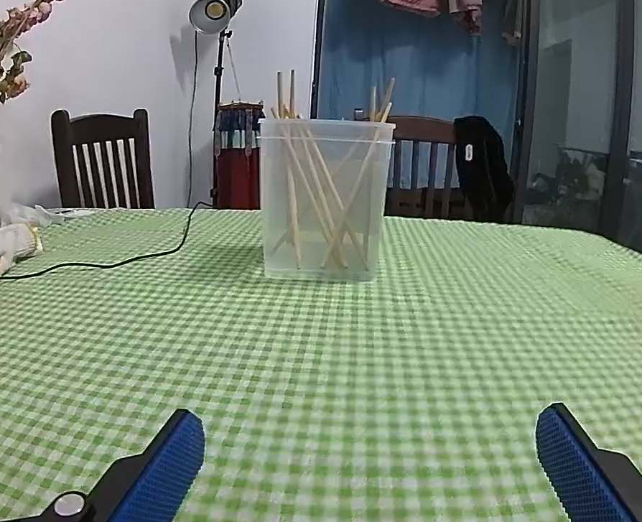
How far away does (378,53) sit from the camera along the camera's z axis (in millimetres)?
3101

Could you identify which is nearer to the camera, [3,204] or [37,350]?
[37,350]

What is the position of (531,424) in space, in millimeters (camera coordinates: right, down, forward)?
(132, 104, 245)

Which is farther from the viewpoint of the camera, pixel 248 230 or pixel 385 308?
pixel 248 230

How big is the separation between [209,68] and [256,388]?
1.921 m

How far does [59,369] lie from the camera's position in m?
0.293

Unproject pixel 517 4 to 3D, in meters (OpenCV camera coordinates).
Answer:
(1.272, -1.781, 2.433)

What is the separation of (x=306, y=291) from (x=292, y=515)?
0.962ft

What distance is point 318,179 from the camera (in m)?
0.465

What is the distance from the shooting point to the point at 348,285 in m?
0.483

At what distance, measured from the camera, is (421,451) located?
9.04 inches

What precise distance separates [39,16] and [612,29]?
8.626 ft

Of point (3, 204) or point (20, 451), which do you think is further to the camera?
point (3, 204)

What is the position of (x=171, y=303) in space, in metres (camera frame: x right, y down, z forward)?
(-0.150, 0.040, 0.424)

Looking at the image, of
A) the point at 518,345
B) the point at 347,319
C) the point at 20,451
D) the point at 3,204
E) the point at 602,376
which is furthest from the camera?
the point at 3,204

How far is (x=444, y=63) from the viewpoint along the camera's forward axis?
3061mm

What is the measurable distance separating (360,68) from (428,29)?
0.607 metres

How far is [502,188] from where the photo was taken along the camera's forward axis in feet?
4.150

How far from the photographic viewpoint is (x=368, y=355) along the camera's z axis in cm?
33.7

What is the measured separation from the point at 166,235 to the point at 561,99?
87.82 inches

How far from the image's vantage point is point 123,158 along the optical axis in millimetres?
1169

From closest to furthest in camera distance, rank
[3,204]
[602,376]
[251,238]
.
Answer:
1. [602,376]
2. [251,238]
3. [3,204]

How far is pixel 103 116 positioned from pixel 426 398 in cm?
111.8
